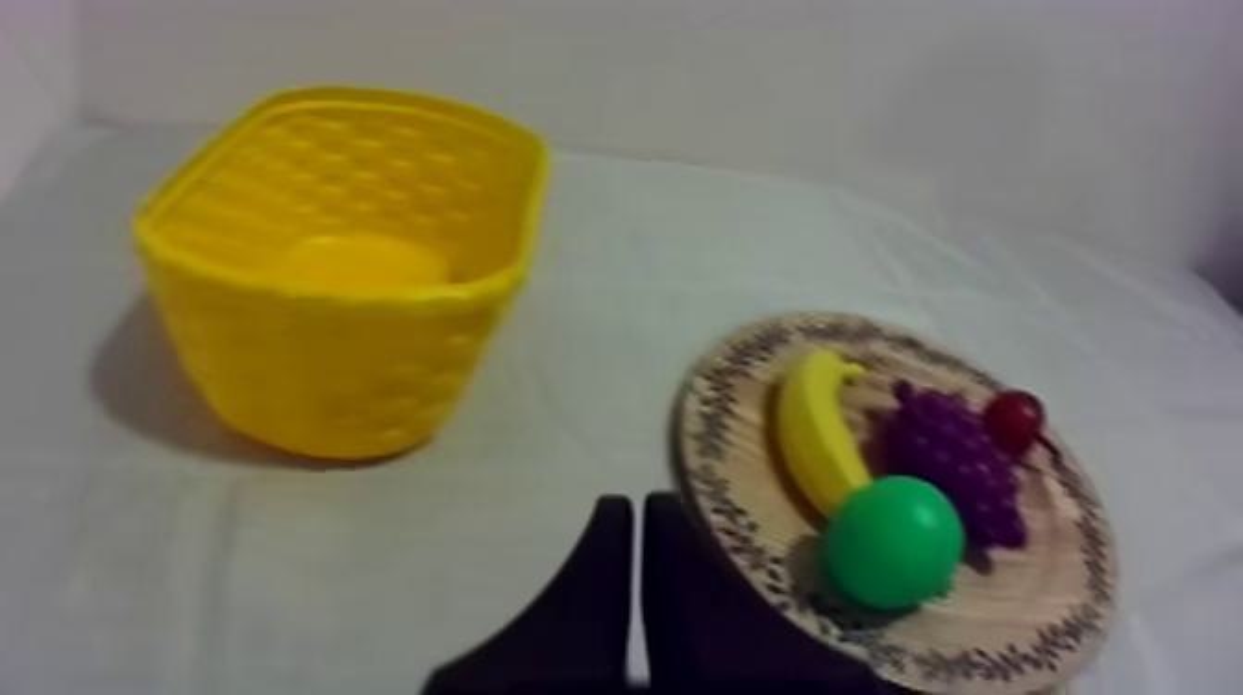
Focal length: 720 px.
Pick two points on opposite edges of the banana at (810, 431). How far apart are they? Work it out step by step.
Real size ≈ 4.4 cm
Edge pixels: (776, 434), (850, 429)
Apparent size = √((850 - 776)² + (434 - 429)²) = 74 px
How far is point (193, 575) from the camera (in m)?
0.266
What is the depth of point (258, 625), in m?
0.259
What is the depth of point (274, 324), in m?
0.264
